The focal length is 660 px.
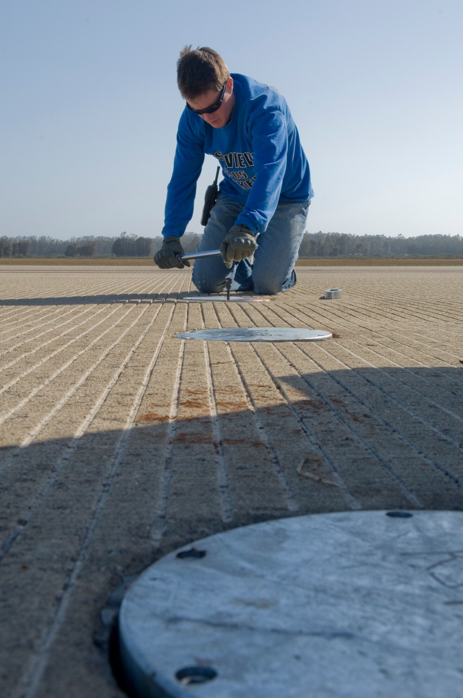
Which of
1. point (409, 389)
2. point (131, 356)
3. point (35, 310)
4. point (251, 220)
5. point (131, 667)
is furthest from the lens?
point (35, 310)

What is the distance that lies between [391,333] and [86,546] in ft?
11.9

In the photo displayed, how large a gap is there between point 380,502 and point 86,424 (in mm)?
1091

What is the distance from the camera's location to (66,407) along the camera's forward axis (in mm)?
2498

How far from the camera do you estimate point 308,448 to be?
2036 mm

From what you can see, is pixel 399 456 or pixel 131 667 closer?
pixel 131 667

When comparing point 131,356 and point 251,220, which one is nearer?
point 131,356

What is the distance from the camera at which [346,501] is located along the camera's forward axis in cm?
163

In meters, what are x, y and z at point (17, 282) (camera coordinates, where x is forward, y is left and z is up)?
(10.92, 3.54, 1.10)

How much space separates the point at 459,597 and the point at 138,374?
7.24ft

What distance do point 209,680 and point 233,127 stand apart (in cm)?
530

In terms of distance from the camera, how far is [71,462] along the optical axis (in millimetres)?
1880

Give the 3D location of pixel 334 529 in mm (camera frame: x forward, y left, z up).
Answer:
(1378, -215, -376)

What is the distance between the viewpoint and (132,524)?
4.83 ft

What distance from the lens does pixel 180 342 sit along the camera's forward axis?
4.11 meters

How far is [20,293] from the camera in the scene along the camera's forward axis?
26.4ft

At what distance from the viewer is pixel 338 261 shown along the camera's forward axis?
36065mm

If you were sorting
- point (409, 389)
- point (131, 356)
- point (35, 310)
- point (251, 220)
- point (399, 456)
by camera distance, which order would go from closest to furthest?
point (399, 456), point (409, 389), point (131, 356), point (251, 220), point (35, 310)

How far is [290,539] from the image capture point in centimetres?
133

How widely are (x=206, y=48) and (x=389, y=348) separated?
8.62ft

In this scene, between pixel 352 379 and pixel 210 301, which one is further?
pixel 210 301

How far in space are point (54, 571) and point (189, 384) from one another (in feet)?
5.61

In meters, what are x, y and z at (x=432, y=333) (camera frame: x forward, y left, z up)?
(4.62, -1.41, 0.11)
